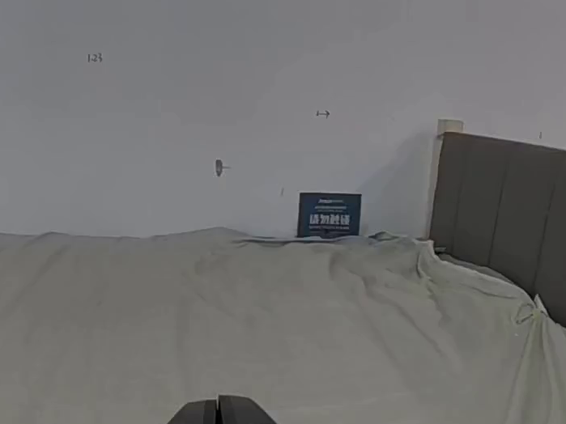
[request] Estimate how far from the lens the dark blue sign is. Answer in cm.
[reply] It's about 125.6 centimeters away.
